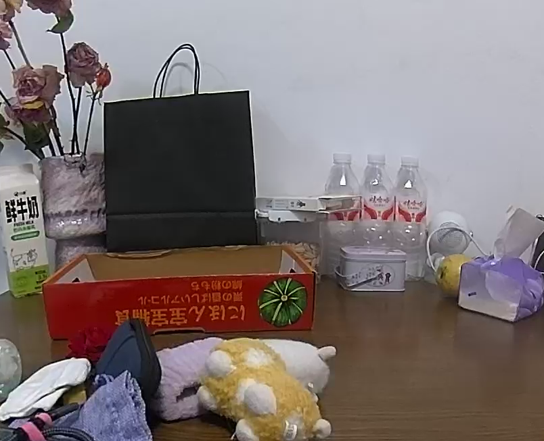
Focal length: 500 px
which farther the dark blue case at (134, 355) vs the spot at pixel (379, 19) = the spot at pixel (379, 19)
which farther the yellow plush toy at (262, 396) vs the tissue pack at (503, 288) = the tissue pack
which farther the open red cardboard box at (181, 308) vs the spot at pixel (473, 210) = the spot at pixel (473, 210)
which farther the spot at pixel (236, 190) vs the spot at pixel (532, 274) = the spot at pixel (236, 190)
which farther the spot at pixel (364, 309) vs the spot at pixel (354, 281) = the spot at pixel (354, 281)
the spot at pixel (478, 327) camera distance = 24.4 inches
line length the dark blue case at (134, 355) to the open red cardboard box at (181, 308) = 8.7 inches
